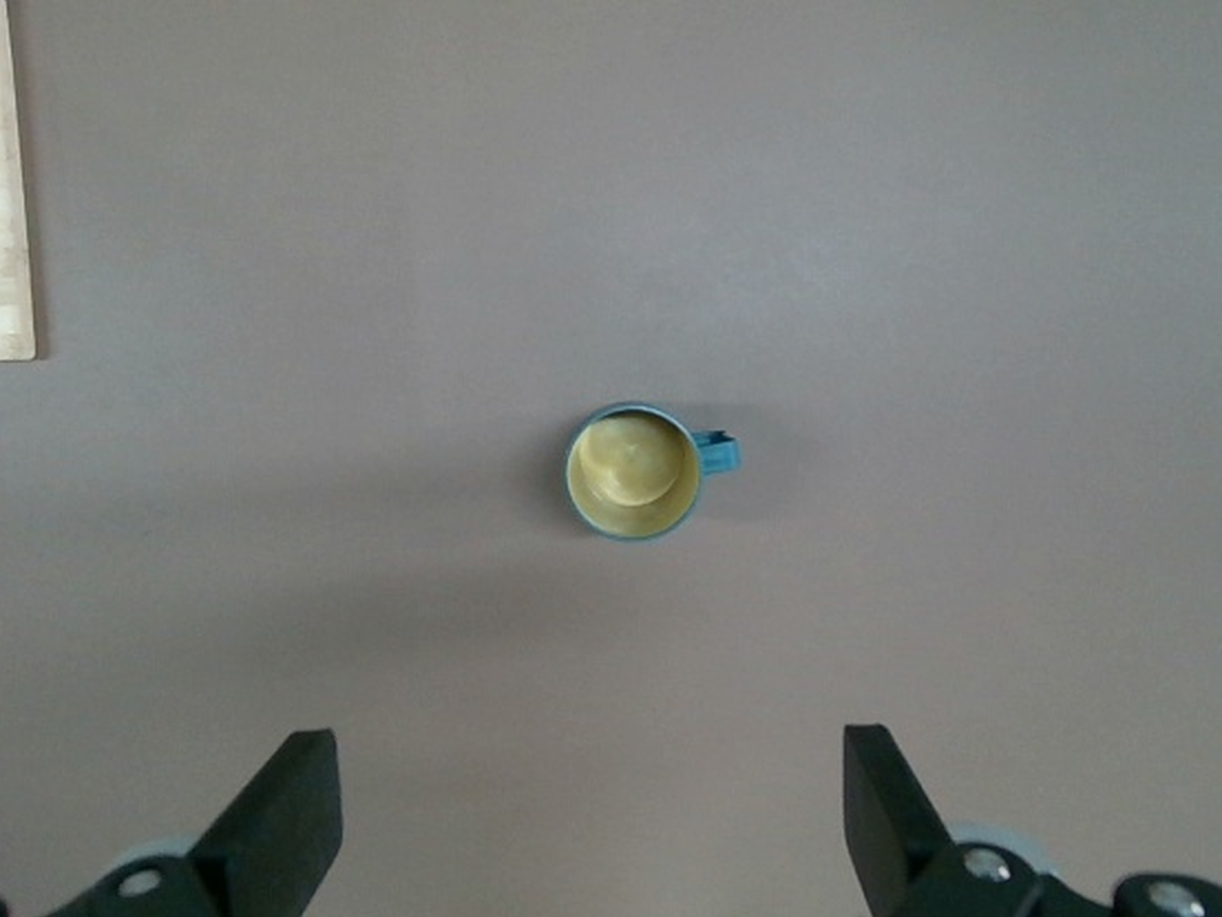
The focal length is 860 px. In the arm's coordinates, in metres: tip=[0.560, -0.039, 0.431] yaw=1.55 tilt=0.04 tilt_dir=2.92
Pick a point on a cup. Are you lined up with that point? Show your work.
Cup: at (635, 467)
Spot straight below the gripper: (622, 465)
Error right in the image ~ 0.009 m
Error up in the image ~ -0.001 m
Image right, in the arm's axes = (cos(yaw), sin(yaw)) = (cos(1.55), sin(1.55)) = (0.021, 1.000)
Image up, in the arm's axes = (-sin(yaw), cos(yaw)) = (-1.000, 0.021)
Move = error right * image right + error up * image up = 0.009 * (0.021, 1.000) + (-0.001) * (-1.000, 0.021) = (0.001, 0.009) m
Target = tip + move = (0.560, -0.039) + (0.001, 0.009) = (0.561, -0.030) m
Length of the move = sqrt(0.001**2 + 0.009**2) = 0.009 m
Lined up (within 0.02 m)? 0.009 < 0.02, so yes
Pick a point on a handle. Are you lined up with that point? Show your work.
Handle: at (719, 451)
Spot straight below the gripper: (622, 465)
Error right in the image ~ 0.063 m
Error up in the image ~ 0.014 m
Image right, in the arm's axes = (cos(yaw), sin(yaw)) = (cos(1.55), sin(1.55)) = (0.021, 1.000)
Image up, in the arm's axes = (-sin(yaw), cos(yaw)) = (-1.000, 0.021)
Move = error right * image right + error up * image up = 0.063 * (0.021, 1.000) + 0.014 * (-1.000, 0.021) = (-0.013, 0.063) m
Target = tip + move = (0.560, -0.039) + (-0.013, 0.063) = (0.547, 0.024) m
Length of the move = sqrt((-0.013)**2 + 0.063**2) = 0.064 m
Lined up (within 0.02 m)? 0.064 >= 0.02, so no
